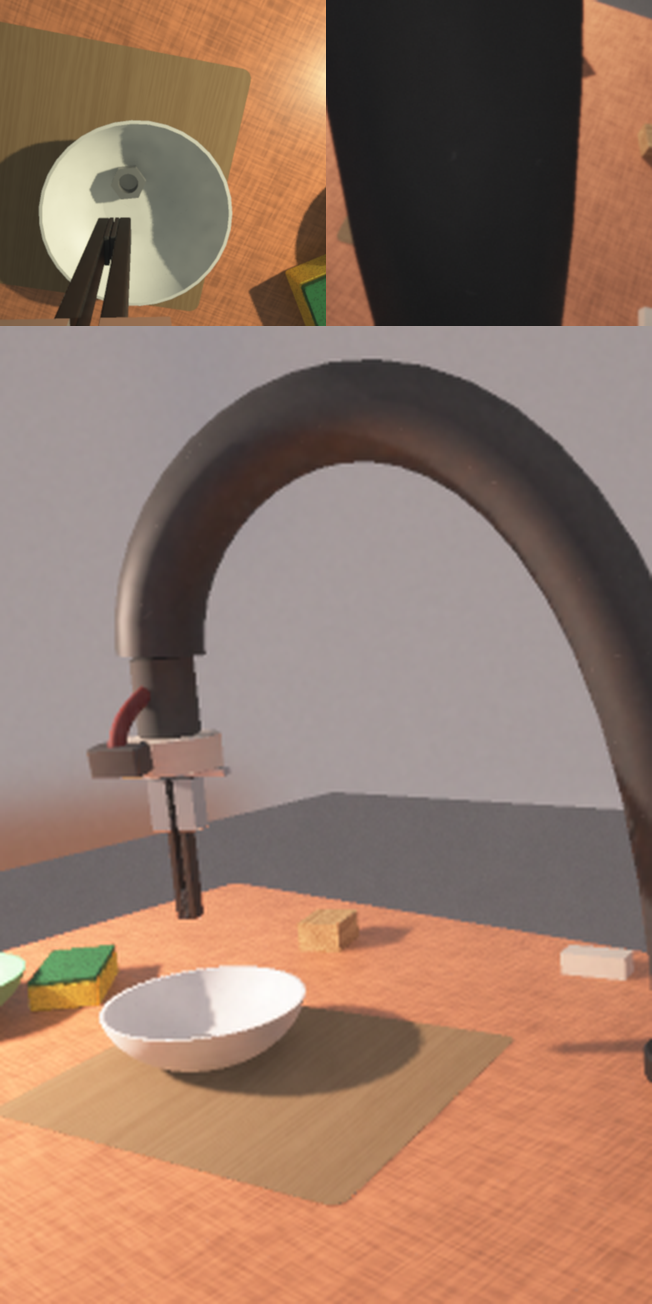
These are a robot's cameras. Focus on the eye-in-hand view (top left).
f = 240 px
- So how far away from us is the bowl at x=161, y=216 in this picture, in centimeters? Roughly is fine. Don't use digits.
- twenty-seven centimetres
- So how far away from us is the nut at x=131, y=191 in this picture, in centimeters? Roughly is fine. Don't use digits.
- twenty-five centimetres
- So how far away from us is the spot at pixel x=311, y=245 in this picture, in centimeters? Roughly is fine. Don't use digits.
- thirty centimetres
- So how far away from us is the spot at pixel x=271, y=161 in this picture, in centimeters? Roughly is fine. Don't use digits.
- twenty-eight centimetres
